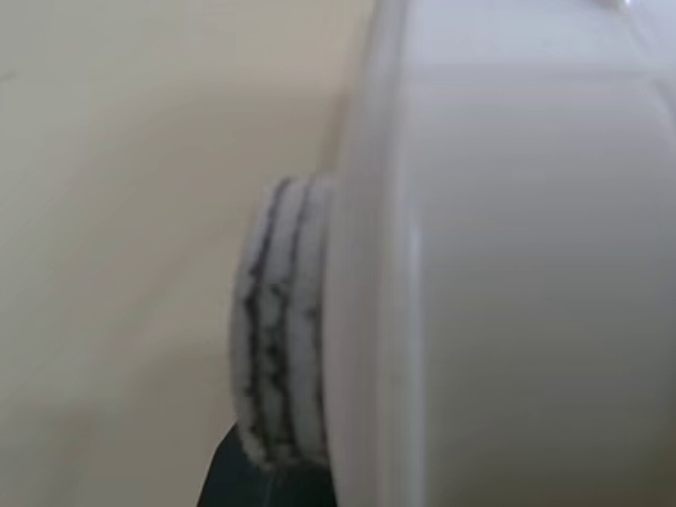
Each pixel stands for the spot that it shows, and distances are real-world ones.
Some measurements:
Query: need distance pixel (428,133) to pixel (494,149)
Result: 0.6 centimetres
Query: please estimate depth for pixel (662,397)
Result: 5.1 centimetres
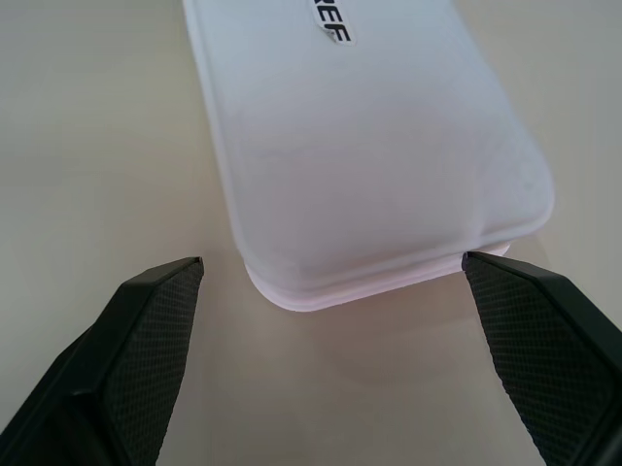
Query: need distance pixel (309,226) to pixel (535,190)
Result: 5.9 centimetres
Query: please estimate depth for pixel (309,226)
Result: 9.4 centimetres
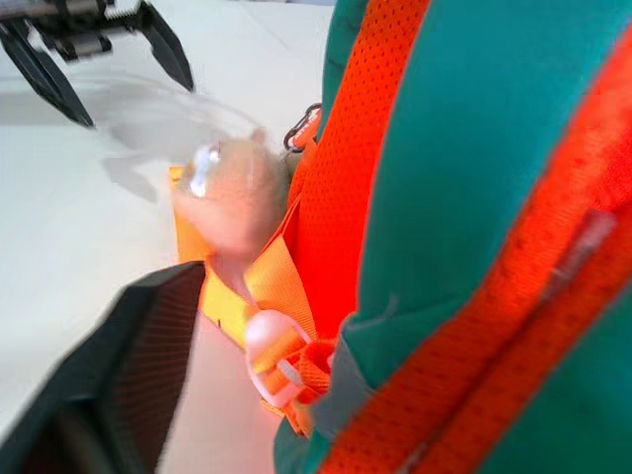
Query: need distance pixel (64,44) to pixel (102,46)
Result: 2.3 centimetres
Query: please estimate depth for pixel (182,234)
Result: 23.6 centimetres
